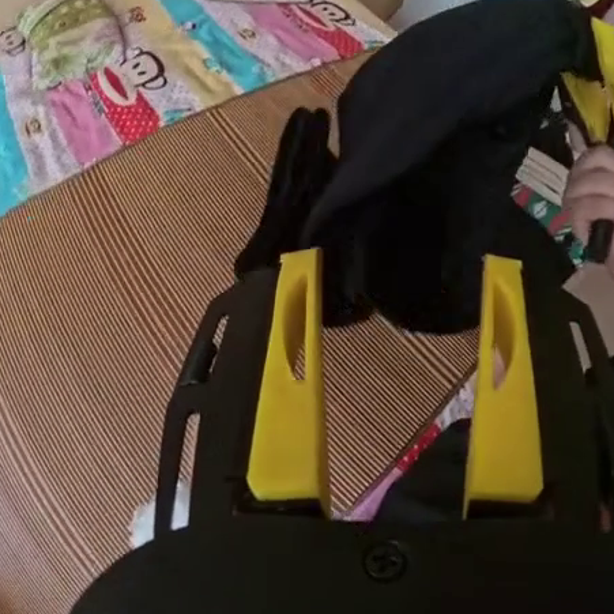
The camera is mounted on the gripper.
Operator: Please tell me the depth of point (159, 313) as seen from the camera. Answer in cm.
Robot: 70.2
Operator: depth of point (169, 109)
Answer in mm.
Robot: 867
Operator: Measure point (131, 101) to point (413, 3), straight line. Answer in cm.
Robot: 194.3
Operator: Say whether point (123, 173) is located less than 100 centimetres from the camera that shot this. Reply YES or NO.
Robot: YES
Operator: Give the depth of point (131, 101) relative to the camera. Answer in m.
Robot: 0.867
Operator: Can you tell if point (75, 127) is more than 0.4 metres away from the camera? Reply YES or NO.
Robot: YES
